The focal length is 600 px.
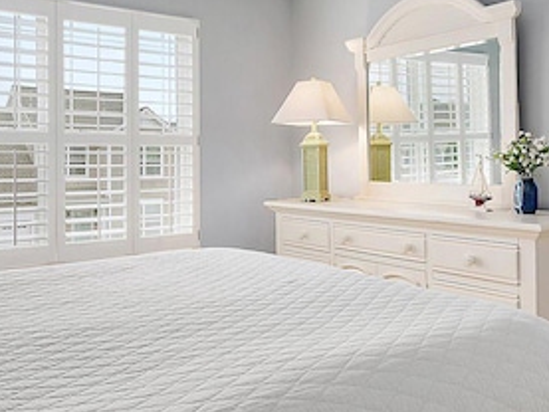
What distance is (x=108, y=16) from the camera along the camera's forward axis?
371 centimetres

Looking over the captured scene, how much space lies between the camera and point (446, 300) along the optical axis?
1.45 meters

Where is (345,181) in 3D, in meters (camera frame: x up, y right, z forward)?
(0.18, 0.51, 4.28)

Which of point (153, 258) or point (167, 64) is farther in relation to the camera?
point (167, 64)

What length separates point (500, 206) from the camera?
10.6 feet

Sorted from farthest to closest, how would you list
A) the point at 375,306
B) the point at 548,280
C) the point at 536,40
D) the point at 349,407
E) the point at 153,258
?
the point at 536,40 → the point at 548,280 → the point at 153,258 → the point at 375,306 → the point at 349,407

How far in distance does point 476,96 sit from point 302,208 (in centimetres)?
120

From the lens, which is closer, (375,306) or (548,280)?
(375,306)

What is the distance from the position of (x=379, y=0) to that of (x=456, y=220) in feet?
5.89

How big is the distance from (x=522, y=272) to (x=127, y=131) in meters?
2.45

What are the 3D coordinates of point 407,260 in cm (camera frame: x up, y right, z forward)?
(-28, 68, 309)

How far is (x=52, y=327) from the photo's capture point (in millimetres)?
1292

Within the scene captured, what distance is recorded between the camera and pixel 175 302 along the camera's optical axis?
1.51 m

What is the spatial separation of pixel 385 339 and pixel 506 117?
2365 mm

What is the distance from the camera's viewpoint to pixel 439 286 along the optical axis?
296 cm

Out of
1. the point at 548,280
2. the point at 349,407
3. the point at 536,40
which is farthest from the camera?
the point at 536,40

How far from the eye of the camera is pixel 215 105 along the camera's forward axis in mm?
4202

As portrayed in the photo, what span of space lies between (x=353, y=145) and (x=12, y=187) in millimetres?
2208

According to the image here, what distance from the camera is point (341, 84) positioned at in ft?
13.8

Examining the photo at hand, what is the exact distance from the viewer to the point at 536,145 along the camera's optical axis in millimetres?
2966

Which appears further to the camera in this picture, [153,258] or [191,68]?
[191,68]

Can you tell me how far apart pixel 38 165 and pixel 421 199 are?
227 cm

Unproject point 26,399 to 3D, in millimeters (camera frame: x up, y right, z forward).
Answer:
(-297, -381, 929)
